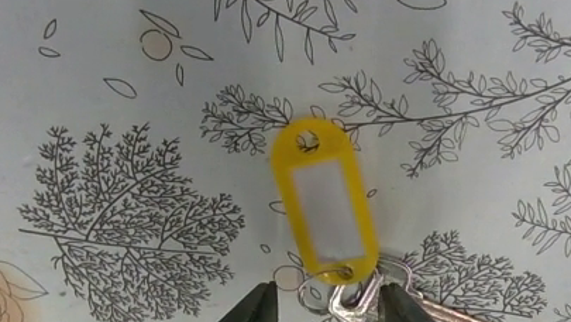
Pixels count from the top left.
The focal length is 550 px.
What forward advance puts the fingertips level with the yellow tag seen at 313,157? About 25 mm
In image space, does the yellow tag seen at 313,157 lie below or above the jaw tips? Above
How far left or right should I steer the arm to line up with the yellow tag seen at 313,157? Left by 4 mm
